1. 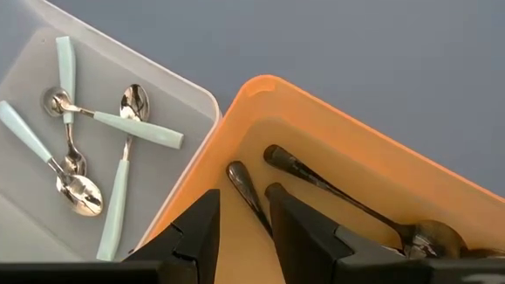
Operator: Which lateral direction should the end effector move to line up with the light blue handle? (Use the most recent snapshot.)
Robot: left
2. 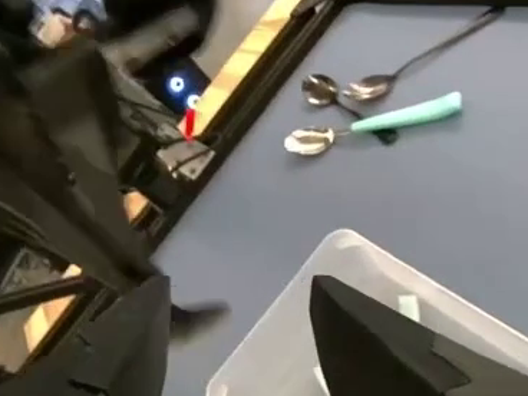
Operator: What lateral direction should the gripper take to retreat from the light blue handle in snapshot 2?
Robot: left
